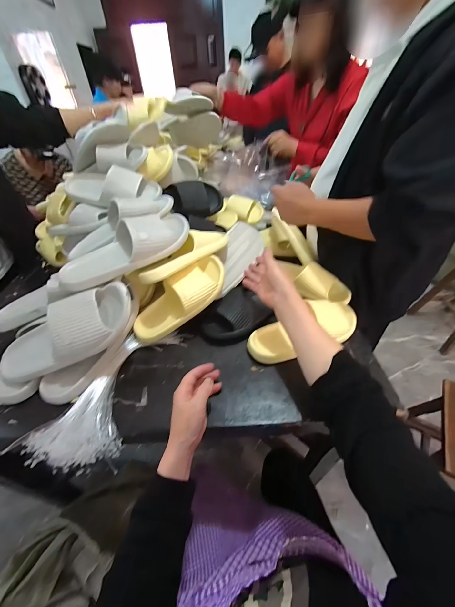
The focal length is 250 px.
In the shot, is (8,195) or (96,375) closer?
(96,375)

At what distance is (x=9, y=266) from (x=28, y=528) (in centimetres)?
113.6

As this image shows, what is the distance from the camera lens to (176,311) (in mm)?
573

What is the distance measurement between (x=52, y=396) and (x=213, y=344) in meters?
0.32

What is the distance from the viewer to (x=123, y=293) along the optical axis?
0.47 m

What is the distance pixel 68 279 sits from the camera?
0.49 metres

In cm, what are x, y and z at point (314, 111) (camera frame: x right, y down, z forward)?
(36.4, -80.7, 103.6)

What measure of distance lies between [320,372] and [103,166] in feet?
2.54

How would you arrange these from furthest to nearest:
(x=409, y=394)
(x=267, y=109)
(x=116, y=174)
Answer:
(x=409, y=394)
(x=267, y=109)
(x=116, y=174)

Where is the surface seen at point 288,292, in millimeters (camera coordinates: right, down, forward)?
(110, -21, 443)

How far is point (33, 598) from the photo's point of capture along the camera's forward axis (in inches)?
28.13

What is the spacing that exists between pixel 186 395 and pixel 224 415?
0.283 ft

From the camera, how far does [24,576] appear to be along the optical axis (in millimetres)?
711

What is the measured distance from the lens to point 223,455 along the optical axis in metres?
1.14

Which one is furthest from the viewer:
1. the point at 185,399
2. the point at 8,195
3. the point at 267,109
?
the point at 267,109

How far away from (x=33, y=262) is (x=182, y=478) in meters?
0.97

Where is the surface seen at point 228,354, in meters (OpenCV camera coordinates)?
(0.002, 0.110, 0.535)

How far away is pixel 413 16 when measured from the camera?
1.506 ft

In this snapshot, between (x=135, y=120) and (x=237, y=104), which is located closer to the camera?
(x=135, y=120)

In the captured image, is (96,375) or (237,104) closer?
(96,375)

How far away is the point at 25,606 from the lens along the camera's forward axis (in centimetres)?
69.4

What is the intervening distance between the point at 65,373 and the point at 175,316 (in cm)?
24.6

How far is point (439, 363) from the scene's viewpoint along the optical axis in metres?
1.57
